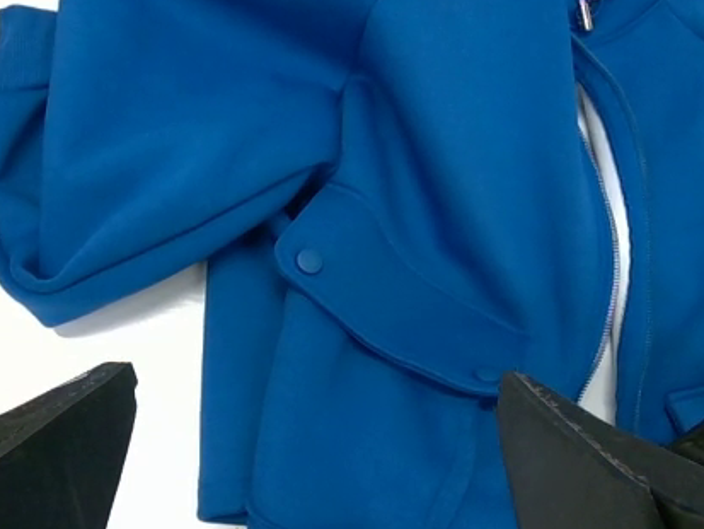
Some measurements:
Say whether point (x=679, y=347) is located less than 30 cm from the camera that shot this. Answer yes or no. No.
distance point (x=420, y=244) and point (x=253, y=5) 17.2 cm
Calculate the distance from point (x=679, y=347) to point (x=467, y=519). Straight line: 17.6 cm.
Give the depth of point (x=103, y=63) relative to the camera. Roughly 38.3 cm from the viewpoint.
